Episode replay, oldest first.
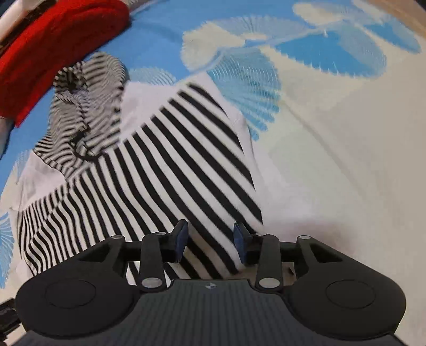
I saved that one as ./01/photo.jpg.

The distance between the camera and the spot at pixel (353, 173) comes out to 16.4cm.
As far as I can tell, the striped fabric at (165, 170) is 20.3cm from the camera.
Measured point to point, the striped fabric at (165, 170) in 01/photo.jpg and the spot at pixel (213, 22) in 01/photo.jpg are 36.8cm apart.
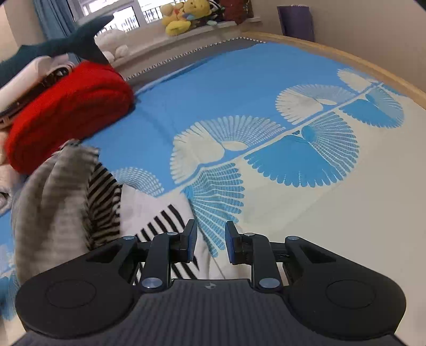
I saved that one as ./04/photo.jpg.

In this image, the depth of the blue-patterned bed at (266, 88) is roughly 54.4cm.
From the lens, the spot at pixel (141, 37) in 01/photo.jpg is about 40.6cm away.
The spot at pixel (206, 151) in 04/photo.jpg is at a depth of 41.7cm.
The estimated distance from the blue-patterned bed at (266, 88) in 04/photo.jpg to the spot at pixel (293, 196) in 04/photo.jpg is 38.9cm.
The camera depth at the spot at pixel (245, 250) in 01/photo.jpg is 9.0cm.
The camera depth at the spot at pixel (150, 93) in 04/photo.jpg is 73.8cm.
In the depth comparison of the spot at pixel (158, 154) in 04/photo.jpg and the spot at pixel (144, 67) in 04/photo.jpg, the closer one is the spot at pixel (158, 154) in 04/photo.jpg.
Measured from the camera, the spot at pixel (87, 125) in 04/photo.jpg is 60.9cm away.
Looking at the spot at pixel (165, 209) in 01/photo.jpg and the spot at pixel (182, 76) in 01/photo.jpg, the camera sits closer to the spot at pixel (165, 209) in 01/photo.jpg.
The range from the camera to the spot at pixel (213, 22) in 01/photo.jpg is 34.4cm.
